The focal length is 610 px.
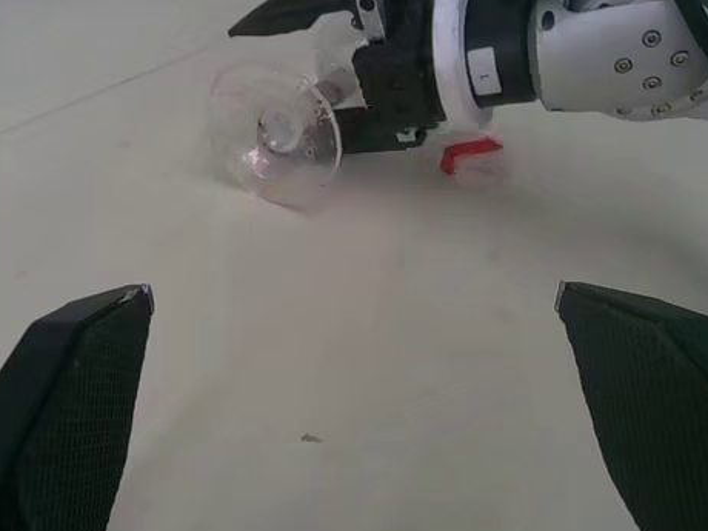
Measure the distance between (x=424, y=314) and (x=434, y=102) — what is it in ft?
0.288

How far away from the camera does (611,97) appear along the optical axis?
0.762ft

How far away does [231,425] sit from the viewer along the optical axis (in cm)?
18.4

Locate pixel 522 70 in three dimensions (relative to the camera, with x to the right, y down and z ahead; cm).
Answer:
(6.4, -7.5, 23.6)

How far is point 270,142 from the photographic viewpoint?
0.283 m

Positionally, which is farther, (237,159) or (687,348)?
(237,159)

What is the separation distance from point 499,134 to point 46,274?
0.252 m

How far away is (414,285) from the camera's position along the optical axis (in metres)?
0.247

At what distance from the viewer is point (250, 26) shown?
0.258m

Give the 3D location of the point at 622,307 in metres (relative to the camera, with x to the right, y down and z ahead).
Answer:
(0.038, 0.006, 0.088)

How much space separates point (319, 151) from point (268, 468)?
14.8 cm

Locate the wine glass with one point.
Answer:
(274,133)

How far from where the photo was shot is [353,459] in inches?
7.17

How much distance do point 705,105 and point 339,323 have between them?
0.503 ft

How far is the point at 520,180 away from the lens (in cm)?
31.9

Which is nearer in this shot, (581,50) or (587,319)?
(587,319)

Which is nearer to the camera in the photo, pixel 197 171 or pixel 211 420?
pixel 211 420

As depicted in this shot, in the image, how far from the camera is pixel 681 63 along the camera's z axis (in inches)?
8.37
